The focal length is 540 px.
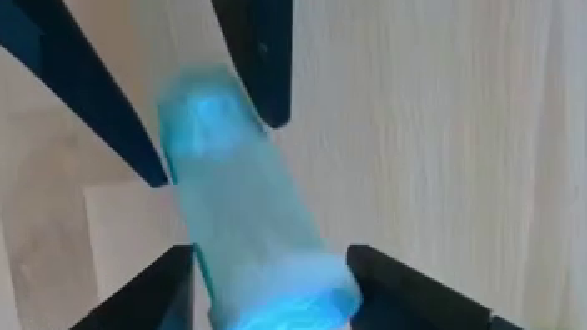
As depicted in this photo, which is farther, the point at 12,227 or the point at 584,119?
the point at 12,227

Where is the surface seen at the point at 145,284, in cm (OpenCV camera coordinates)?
(-2.4, 2.0, 8.6)

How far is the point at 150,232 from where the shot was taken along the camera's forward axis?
31.2cm

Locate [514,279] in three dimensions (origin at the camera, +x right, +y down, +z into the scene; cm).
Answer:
(8.1, 4.3, 21.5)

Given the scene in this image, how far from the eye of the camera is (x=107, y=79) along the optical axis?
0.10 meters

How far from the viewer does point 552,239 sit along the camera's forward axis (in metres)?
0.22

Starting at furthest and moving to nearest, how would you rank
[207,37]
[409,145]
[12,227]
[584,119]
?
[12,227] → [584,119] → [409,145] → [207,37]

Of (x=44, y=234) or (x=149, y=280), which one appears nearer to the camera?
(x=149, y=280)

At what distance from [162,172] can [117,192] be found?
7.82 inches

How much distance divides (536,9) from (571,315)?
116 mm

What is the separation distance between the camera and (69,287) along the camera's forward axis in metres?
0.30

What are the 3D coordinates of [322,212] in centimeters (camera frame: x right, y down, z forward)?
(0.9, 1.6, 18.8)

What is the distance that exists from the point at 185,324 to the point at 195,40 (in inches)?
3.97

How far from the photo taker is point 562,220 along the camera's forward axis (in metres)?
0.22

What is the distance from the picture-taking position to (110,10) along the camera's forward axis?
29.3 cm

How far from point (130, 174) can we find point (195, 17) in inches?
6.30

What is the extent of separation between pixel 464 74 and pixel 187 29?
0.10 metres

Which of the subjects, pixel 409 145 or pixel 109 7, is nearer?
pixel 409 145

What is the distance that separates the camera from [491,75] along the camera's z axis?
20.3 centimetres

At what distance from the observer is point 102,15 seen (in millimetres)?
292

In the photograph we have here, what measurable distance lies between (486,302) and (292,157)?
0.310 feet

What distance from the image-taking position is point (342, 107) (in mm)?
187

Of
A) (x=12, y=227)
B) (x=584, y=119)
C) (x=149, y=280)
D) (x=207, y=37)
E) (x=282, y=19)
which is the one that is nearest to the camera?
(x=149, y=280)
